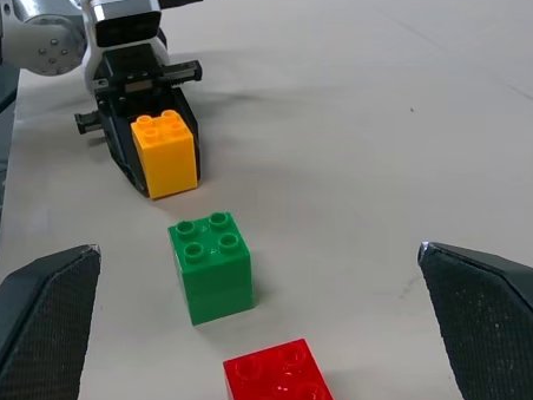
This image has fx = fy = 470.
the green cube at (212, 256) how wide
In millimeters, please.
31
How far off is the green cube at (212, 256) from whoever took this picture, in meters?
0.198
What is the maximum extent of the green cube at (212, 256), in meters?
0.045
